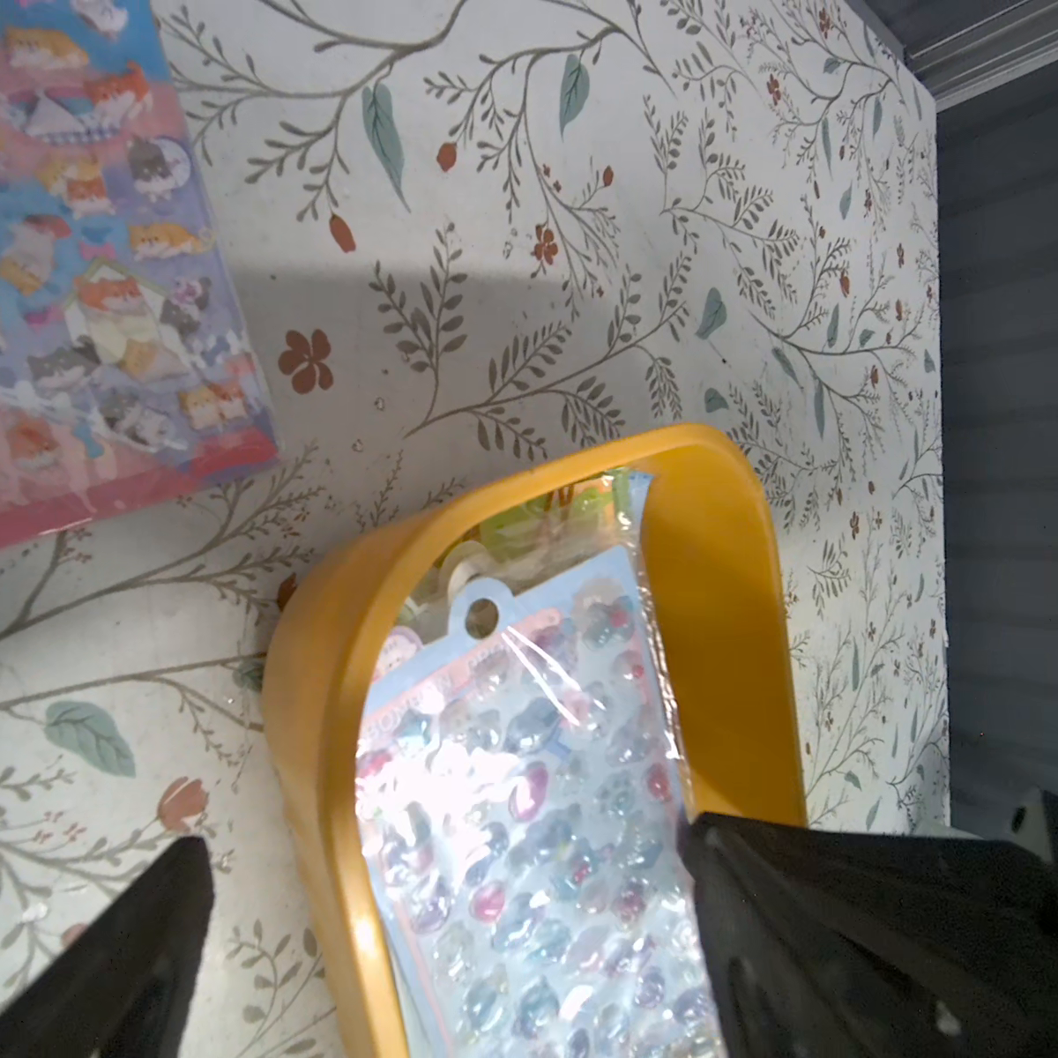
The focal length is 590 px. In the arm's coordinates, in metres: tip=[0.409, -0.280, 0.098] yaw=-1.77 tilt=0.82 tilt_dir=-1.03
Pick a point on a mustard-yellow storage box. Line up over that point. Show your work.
Mustard-yellow storage box: at (712, 563)
Spot straight below the gripper: (269, 746)
Offset right in the picture ≈ 0.127 m
Offset up in the picture ≈ 0.044 m
Picture right, in the arm's axes = (cos(yaw), sin(yaw)) = (cos(-1.77), sin(-1.77)) = (-0.198, -0.980)
Picture up, in the arm's axes = (-sin(yaw), cos(yaw)) = (0.980, -0.198)
Move = offset right × picture right + offset up × picture up = 0.127 × (-0.198, -0.980) + 0.044 × (0.980, -0.198) = (0.018, -0.133) m
Goal = tip + move = (0.409, -0.280) + (0.018, -0.133) = (0.427, -0.413) m
Distance to move = √(0.018² + (-0.133)²) = 0.134 m
Already lined up (within 0.02 m)? 0.134 ≥ 0.02, so no
